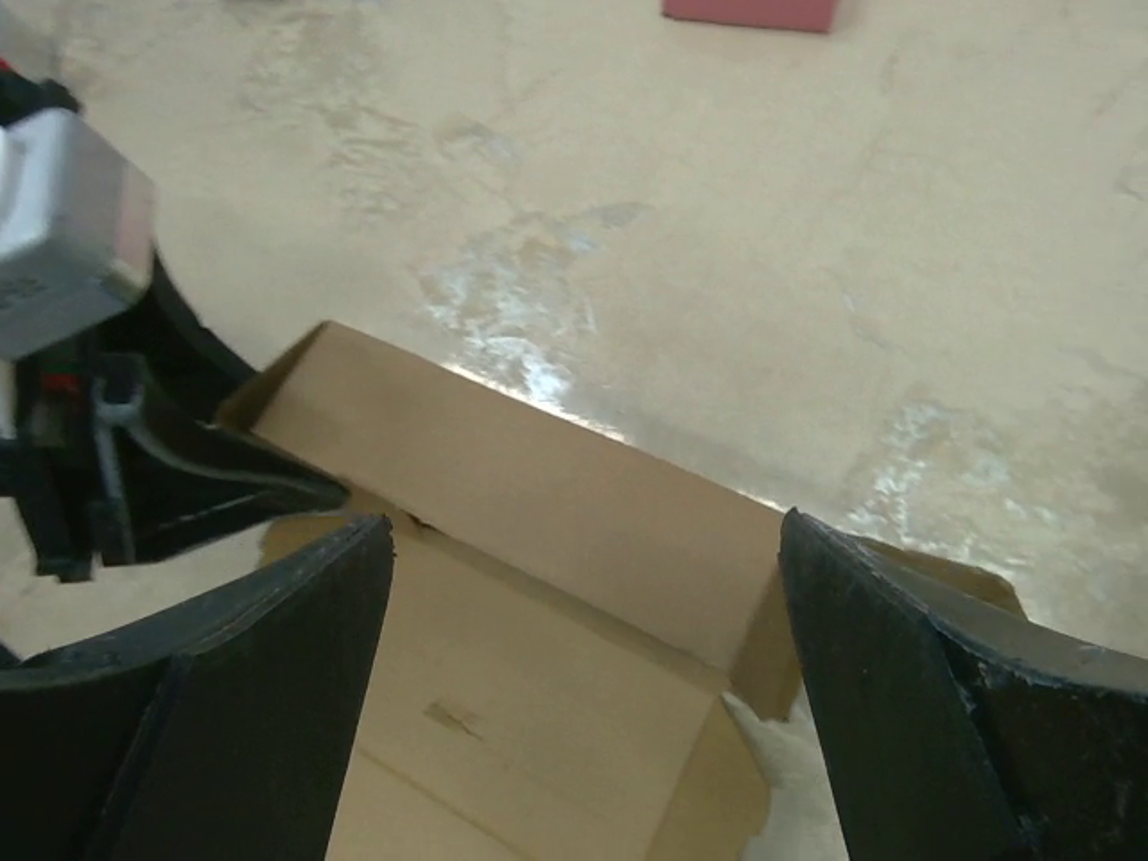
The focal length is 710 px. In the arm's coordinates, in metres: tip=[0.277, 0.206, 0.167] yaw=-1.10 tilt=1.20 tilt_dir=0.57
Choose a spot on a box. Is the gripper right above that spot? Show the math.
Box: pixel (623, 560)
Spot straight below the gripper: (632, 562)
Error right in the image ≈ -0.003 m
Error up in the image ≈ 0.000 m
Image right, in the arm's axes = (cos(yaw), sin(yaw)) = (cos(-1.10), sin(-1.10)) = (0.454, -0.891)
Image up, in the arm's axes = (-sin(yaw), cos(yaw)) = (0.891, 0.454)
Move = error right × image right + error up × image up = -0.003 × (0.454, -0.891) + 0.000 × (0.891, 0.454) = (-0.001, 0.003) m
Goal = tip + move = (0.277, 0.206) + (-0.001, 0.003) = (0.276, 0.209) m
Distance to move = √((-0.001)² + 0.003²) = 0.003 m
Lined up (within 0.02 m)? 0.003 < 0.02, so yes
